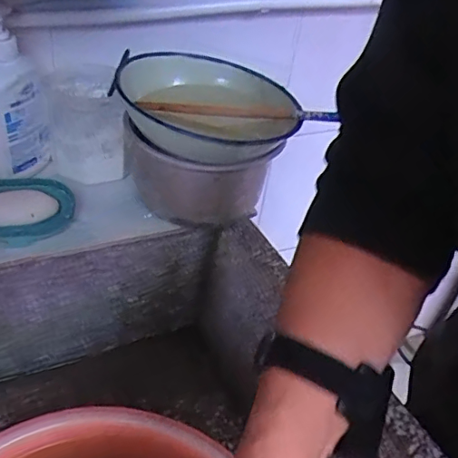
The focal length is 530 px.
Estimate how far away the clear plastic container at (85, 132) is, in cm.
61.7
